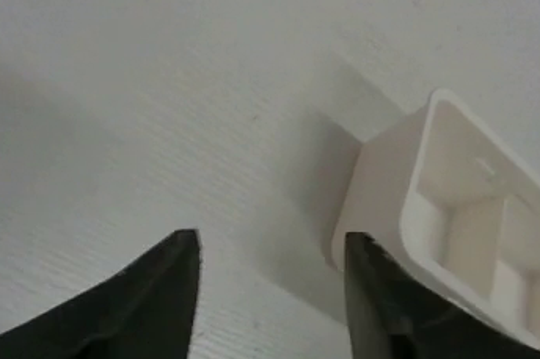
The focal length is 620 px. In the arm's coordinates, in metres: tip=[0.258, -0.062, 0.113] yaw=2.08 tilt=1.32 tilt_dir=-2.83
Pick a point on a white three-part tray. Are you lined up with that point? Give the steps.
White three-part tray: at (445, 196)
Going straight down, the gripper lands at: (106, 307)
Offset right in the image ≈ 0.194 m
Offset up in the image ≈ 0.082 m
Image right, in the arm's axes = (cos(yaw), sin(yaw)) = (cos(2.08), sin(2.08)) = (-0.487, 0.873)
Image up, in the arm's axes = (-sin(yaw), cos(yaw)) = (-0.873, -0.487)
Move = offset right × image right + offset up × image up = 0.194 × (-0.487, 0.873) + 0.082 × (-0.873, -0.487) = (-0.166, 0.129) m
Target = tip + move = (0.258, -0.062) + (-0.166, 0.129) = (0.092, 0.067) m
Length of the move = √((-0.166)² + 0.129²) = 0.210 m
Lined up (within 0.02 m)? 0.210 ≥ 0.02, so no
